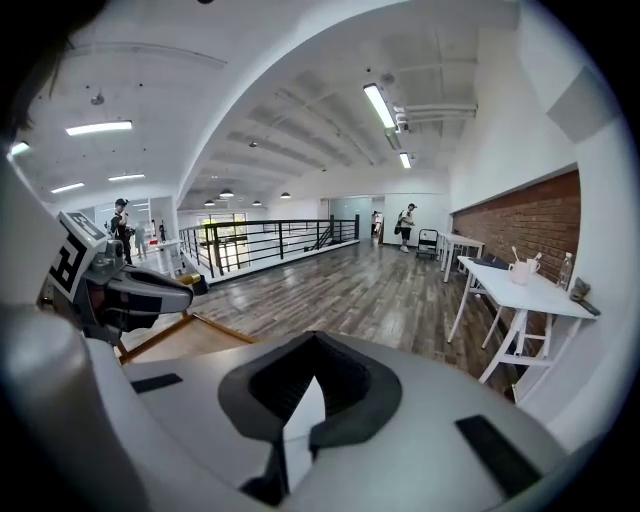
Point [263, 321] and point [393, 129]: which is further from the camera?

point [393, 129]

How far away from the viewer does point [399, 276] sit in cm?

255 cm

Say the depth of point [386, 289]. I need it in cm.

209 cm

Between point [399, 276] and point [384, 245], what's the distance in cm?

359 cm

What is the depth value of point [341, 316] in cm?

153 cm

